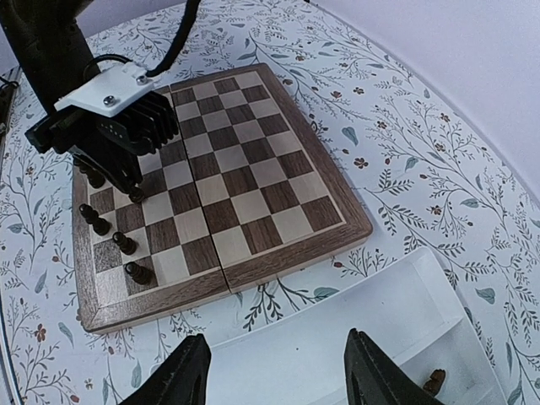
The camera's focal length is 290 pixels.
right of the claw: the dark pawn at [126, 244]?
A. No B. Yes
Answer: A
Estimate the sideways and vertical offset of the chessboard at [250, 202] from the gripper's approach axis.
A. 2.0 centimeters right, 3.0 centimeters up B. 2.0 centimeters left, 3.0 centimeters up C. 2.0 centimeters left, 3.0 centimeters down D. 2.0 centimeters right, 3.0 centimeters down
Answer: C
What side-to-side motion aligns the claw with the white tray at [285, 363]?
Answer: 1.1 centimeters right
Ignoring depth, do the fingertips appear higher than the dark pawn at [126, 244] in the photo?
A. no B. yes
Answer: A
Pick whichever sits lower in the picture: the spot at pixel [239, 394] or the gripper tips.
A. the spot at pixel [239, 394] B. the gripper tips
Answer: A
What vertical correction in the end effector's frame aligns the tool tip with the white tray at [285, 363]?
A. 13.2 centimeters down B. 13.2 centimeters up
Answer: A
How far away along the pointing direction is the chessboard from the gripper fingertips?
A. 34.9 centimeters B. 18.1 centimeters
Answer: B
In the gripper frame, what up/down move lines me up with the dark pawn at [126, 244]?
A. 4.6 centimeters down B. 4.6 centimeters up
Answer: A
